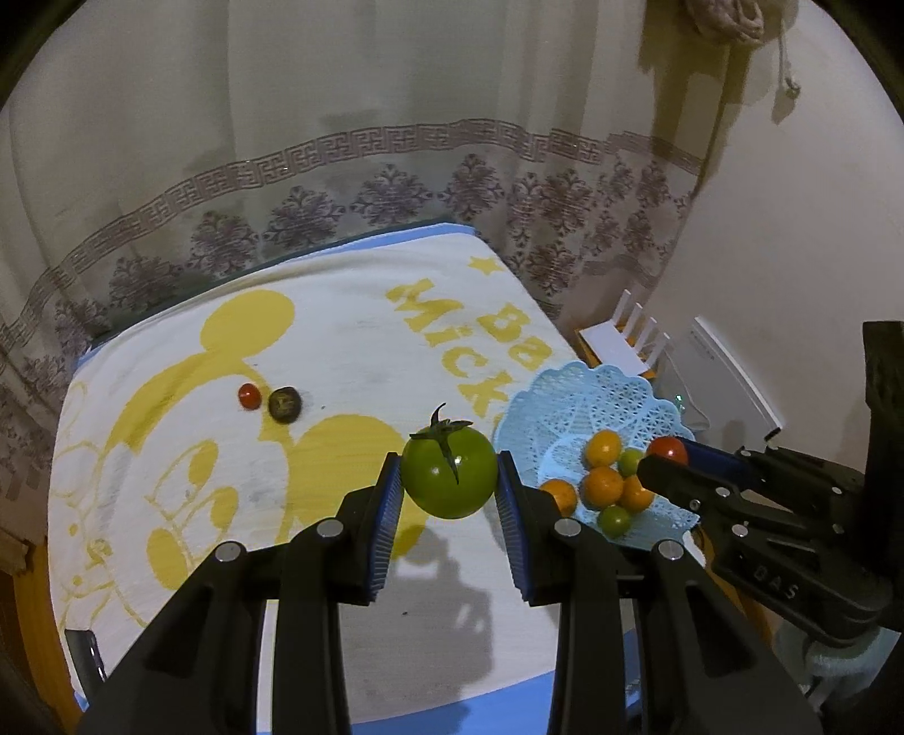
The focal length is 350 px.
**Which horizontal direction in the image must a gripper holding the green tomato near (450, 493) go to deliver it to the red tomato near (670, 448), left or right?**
right

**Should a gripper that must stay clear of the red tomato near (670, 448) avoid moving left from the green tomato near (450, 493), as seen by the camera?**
no

